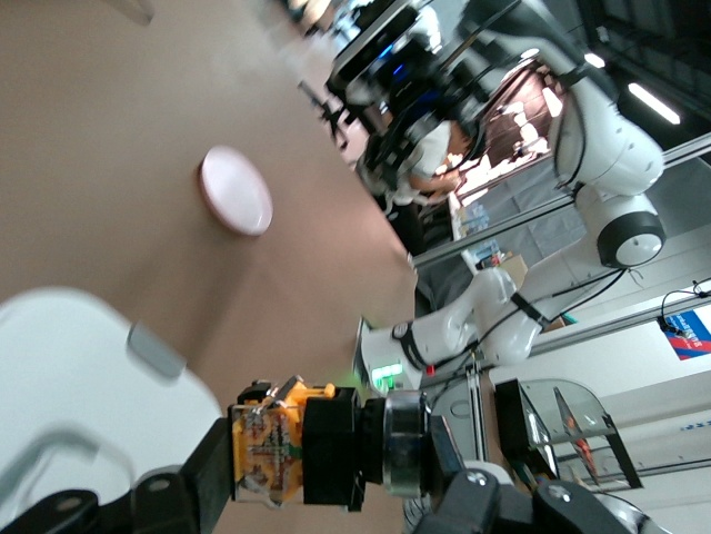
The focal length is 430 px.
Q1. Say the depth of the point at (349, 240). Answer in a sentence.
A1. The z-distance from the camera to the point at (349, 240) is 131.7 cm.

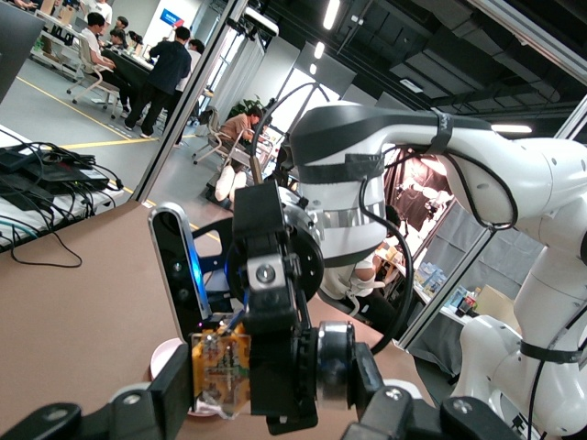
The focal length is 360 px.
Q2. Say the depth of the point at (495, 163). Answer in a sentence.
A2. The z-distance from the camera to the point at (495, 163) is 44.7 cm.

